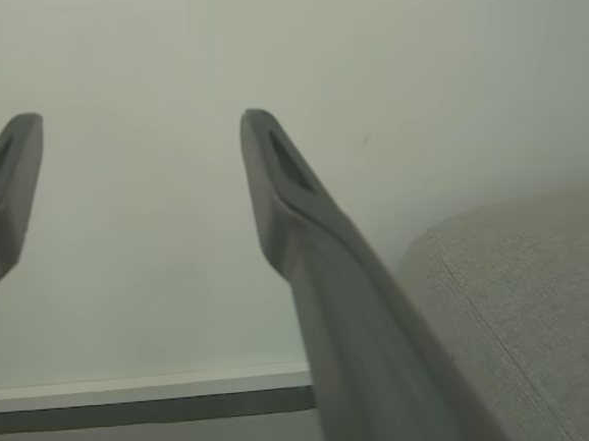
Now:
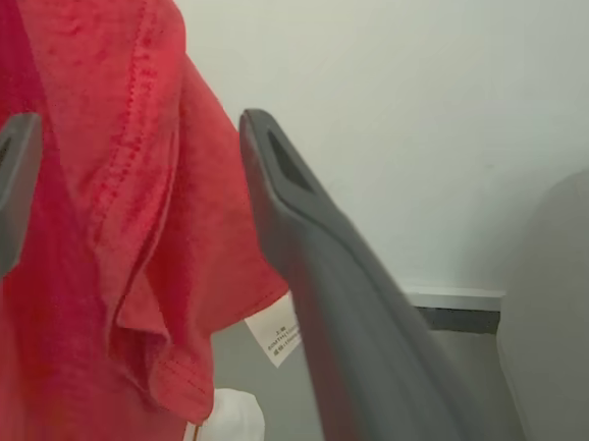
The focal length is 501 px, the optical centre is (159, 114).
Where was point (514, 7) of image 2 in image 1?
[346, 53]
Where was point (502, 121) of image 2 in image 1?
[351, 178]
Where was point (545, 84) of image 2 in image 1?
[388, 134]
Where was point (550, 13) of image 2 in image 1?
[384, 58]
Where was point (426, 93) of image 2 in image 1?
hidden
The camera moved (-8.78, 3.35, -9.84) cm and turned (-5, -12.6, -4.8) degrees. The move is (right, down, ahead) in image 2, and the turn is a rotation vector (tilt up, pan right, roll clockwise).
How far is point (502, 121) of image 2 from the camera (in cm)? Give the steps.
In image 1: (351, 178)
Lens distortion: small
Corrected for the turn = (351, 178) rotated by (5, 12.6, 4.8) degrees = (484, 161)
Disparity in y = 161 - 121 = 40 px
Pixels from centre = 161 - 114 = 47 px
Depth = (focal length * move down - pixels from centre * move ahead) / disparity = (501 * 3.35 - 47 * (-9.84)) / 40 = (1678.35 - (-462.48)) / 40 = 2140.83 / 40 = 53.5 cm
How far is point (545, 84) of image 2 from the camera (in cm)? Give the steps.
In image 1: (388, 134)
Lens distortion: too large to triangulate
Depth by eye ≈ 50.1 cm
